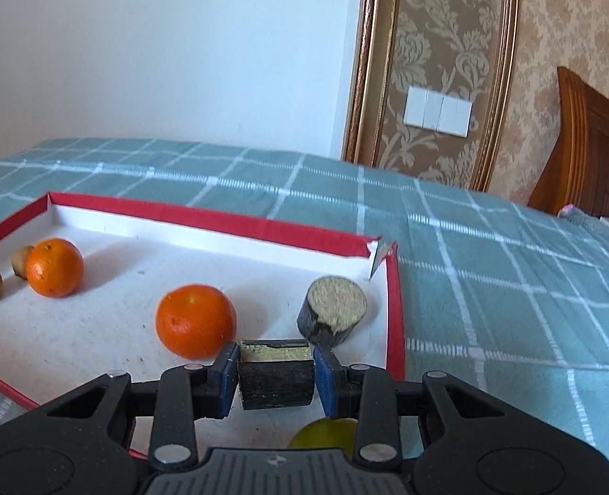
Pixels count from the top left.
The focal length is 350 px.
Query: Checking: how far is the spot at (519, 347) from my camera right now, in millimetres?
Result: 228 mm.
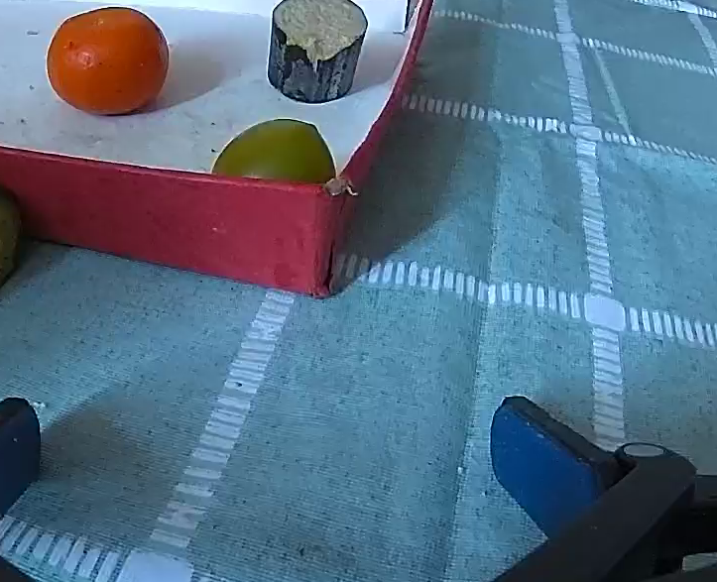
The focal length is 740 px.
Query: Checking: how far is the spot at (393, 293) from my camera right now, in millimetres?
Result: 202 mm.
